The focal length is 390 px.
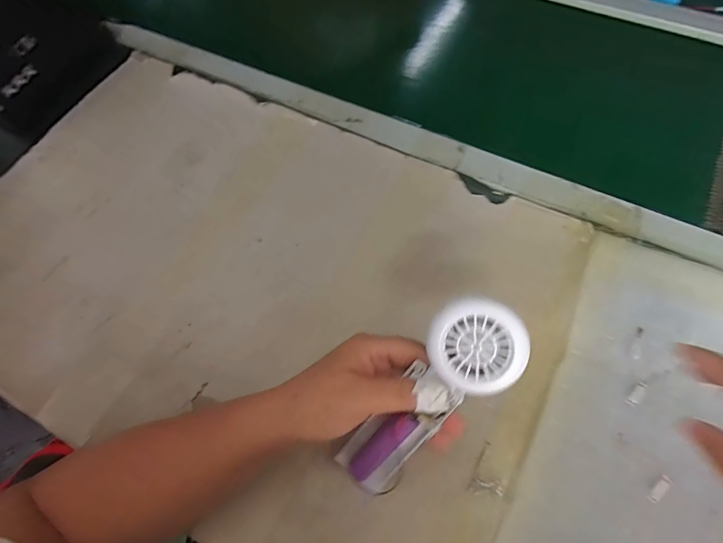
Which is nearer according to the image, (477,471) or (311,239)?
(477,471)

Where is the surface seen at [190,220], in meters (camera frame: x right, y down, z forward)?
(-0.197, -0.058, 0.453)

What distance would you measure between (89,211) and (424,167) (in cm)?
39.0

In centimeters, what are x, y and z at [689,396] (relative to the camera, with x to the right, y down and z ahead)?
(26.6, 10.1, 32.0)

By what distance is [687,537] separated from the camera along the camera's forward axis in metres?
0.28

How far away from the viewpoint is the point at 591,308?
35.4cm

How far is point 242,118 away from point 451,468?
1.389 feet

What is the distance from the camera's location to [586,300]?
0.36 m

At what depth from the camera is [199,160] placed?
442 mm

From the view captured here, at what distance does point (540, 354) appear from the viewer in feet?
1.12

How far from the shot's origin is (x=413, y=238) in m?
0.41

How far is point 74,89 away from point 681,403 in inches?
29.98

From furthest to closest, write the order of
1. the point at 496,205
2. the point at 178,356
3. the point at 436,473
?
the point at 496,205 > the point at 178,356 > the point at 436,473

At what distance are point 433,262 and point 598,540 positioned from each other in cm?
24.8

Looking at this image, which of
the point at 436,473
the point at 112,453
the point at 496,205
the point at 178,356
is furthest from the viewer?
the point at 496,205

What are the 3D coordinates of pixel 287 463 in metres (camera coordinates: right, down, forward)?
(-0.057, 0.148, 0.304)

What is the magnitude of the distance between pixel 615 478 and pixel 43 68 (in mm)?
727

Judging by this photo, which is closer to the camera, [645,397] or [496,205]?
[645,397]

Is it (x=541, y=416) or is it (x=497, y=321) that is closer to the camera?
(x=497, y=321)

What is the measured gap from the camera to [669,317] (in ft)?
1.14

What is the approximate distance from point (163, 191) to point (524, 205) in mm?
388

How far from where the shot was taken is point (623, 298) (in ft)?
1.17

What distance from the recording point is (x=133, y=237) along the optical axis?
1.439ft
